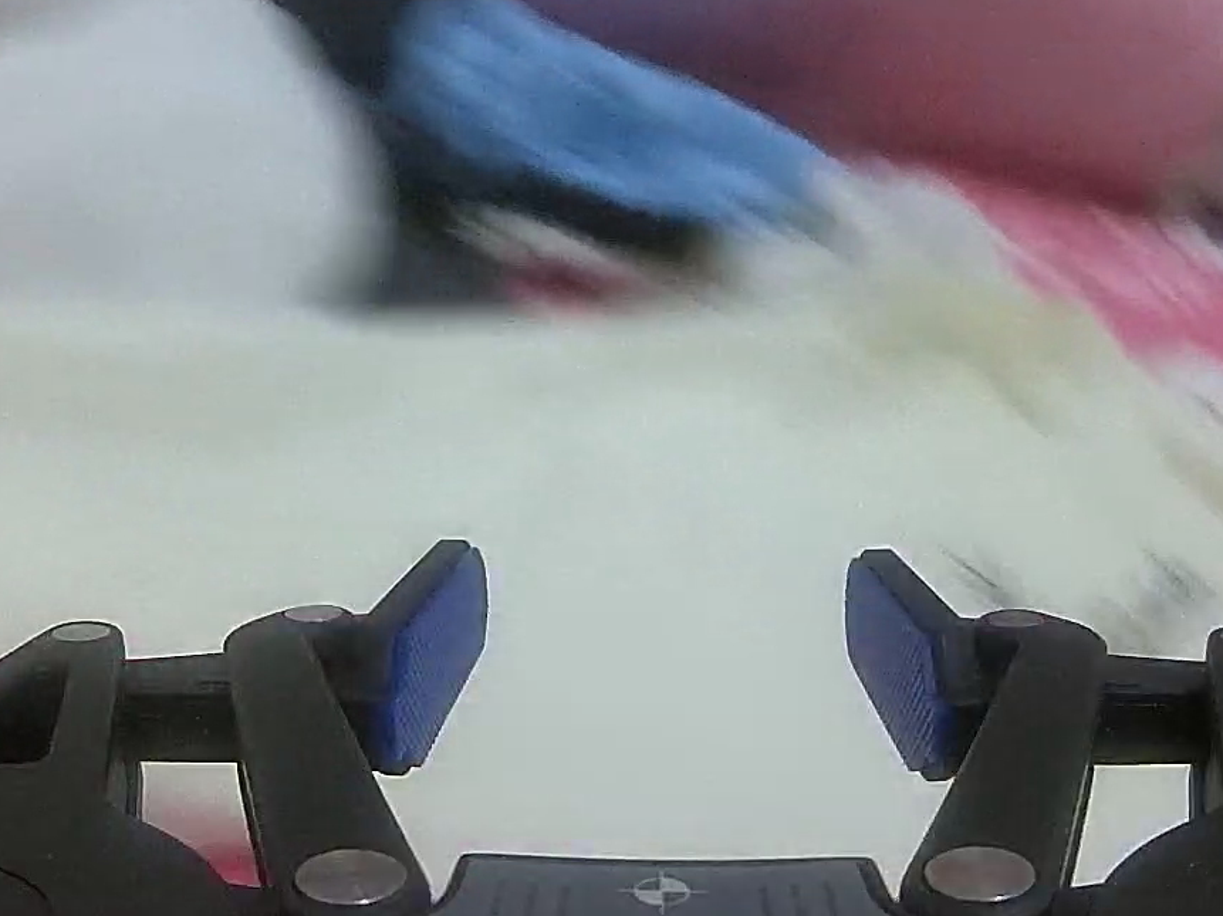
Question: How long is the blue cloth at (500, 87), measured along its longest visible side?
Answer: 7.0 in

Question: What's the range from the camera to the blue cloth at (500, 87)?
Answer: 16.2 in

